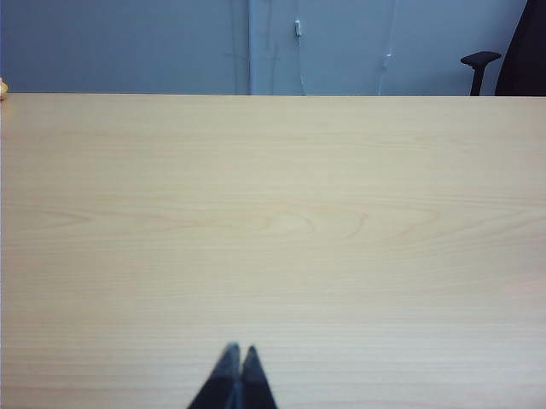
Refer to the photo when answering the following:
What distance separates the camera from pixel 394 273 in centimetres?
31.4

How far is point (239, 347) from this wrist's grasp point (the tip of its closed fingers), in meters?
0.169

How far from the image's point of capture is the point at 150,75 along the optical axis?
178.2 cm

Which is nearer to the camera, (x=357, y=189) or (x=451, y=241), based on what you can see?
(x=451, y=241)

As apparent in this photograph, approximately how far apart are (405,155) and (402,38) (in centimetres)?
144.1

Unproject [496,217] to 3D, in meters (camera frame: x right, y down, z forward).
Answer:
(0.211, 0.012, 0.381)

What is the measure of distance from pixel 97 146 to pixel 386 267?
1.287 ft

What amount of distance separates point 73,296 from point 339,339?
0.196 meters

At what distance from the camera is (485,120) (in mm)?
601

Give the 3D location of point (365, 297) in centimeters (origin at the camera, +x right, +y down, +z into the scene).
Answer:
(6.4, 7.0, 29.2)

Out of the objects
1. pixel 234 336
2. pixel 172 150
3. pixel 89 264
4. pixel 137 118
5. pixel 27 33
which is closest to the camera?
pixel 234 336

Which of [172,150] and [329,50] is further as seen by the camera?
[329,50]

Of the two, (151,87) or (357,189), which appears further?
(151,87)

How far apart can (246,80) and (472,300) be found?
1.684 m

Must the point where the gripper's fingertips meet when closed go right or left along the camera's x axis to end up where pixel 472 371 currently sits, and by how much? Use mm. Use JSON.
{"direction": "right", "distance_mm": 129}

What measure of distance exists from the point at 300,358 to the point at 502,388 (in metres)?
0.122

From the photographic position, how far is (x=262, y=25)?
66.15 inches

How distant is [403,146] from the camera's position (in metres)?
0.517

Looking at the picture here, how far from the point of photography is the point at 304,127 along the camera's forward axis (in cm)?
56.7

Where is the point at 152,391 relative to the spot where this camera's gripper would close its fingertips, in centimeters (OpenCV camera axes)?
(-6.6, 7.2, 13.4)

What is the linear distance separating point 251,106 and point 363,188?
0.978ft

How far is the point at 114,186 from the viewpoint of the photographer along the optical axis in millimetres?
420

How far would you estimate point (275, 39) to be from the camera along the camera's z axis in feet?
5.622

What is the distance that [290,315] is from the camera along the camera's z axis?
0.908 ft

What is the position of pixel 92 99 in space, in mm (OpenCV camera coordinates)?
(-315, -179, 654)

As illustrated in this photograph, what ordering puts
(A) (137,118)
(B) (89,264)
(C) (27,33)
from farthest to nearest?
(C) (27,33)
(A) (137,118)
(B) (89,264)

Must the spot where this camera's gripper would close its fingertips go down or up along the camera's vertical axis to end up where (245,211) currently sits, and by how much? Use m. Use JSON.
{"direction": "up", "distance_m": 0.032}
